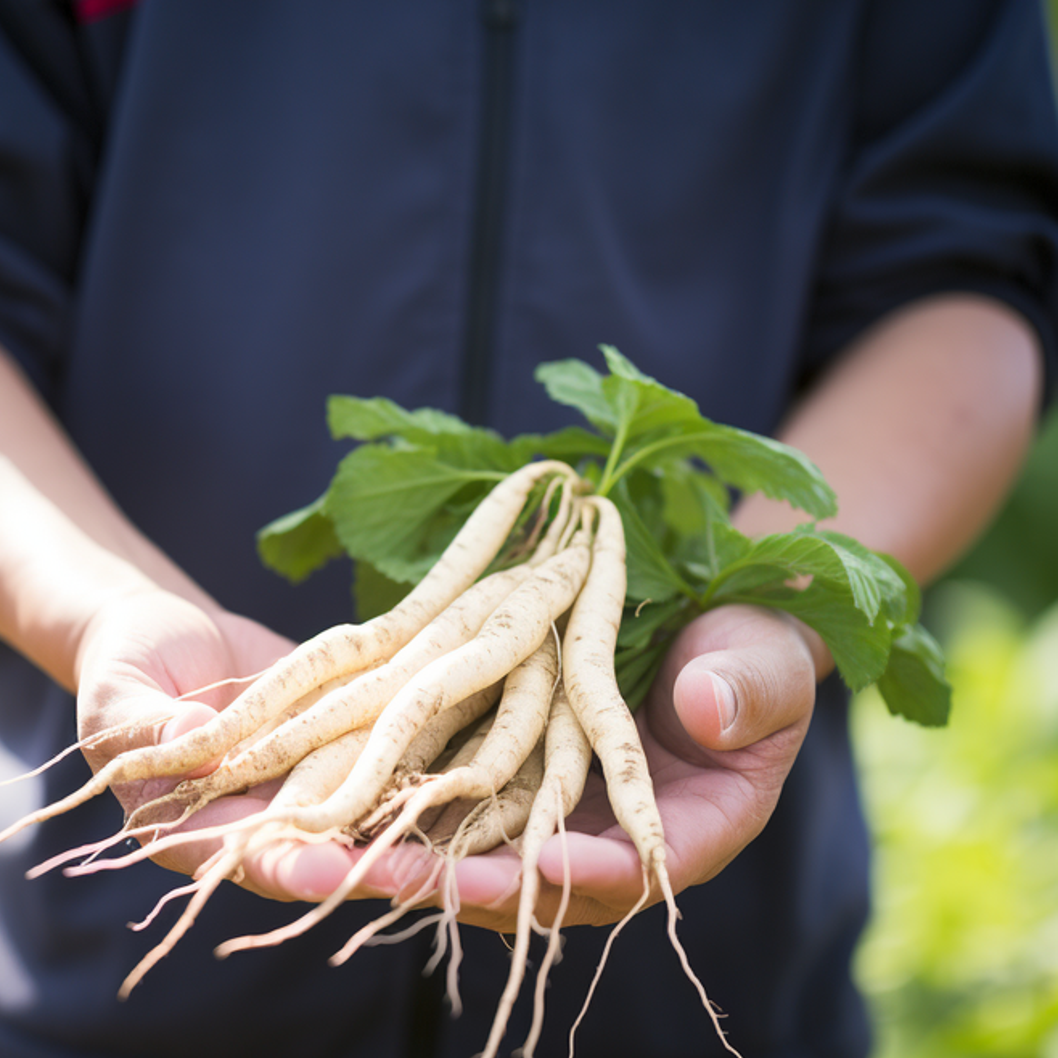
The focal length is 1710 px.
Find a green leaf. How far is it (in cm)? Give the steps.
Pixel: (709, 442)
Edge pixels: (603, 389), (833, 505)
Apparent size = √((833 − 603)² + (505 − 389)²) = 258 px
Physical size ≈ 8.7 cm
Distance from the camera = focal length × physical size ÷ apparent size = 1710 × 8.7 ÷ 258 = 57.7 cm
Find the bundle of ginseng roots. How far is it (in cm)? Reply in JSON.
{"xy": [431, 737], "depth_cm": 56.3}
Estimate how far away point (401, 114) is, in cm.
66.0
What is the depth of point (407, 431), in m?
0.590
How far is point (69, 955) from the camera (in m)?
0.653
